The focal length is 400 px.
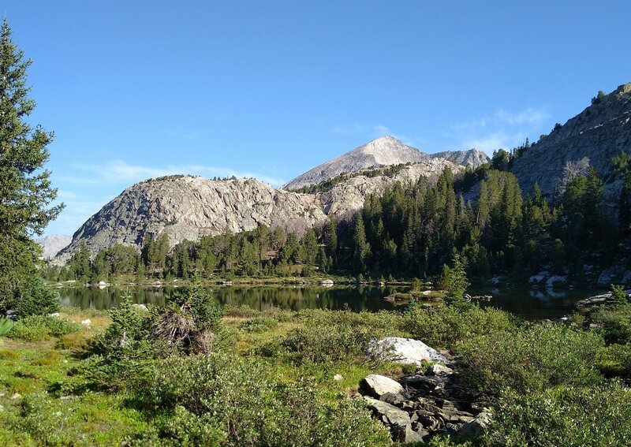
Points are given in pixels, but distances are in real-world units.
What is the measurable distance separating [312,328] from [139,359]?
9329mm

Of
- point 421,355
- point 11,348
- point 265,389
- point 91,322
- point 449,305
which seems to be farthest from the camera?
point 449,305

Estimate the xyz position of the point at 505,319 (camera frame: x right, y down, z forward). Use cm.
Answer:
(1496, 756, 3180)

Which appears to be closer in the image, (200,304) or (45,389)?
(45,389)

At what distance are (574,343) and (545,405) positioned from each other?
426 inches

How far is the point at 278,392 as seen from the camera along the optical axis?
1009 cm

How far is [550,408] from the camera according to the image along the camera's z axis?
8.66 meters

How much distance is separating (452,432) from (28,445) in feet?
36.2

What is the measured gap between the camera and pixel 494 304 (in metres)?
62.3

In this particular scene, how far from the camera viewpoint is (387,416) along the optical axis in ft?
43.2

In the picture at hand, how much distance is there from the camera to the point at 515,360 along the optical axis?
14.9 m

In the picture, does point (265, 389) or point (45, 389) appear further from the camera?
point (45, 389)

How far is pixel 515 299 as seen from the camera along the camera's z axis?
227 feet

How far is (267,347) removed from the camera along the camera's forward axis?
21.6 metres

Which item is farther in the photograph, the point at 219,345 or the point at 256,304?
the point at 256,304

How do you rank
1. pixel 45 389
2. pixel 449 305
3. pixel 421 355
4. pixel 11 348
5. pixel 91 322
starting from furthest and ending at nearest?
1. pixel 449 305
2. pixel 91 322
3. pixel 421 355
4. pixel 11 348
5. pixel 45 389

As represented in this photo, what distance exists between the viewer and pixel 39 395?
11141 mm

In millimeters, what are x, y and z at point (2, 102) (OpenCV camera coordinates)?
(-18331, -7074, 23734)

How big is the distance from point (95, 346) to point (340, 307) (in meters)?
47.2

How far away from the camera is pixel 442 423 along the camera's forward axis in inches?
520

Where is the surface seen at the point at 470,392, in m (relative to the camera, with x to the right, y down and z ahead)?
(6.05, 6.62, 15.81)

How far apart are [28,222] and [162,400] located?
19.3 metres

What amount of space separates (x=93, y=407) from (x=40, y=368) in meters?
5.81
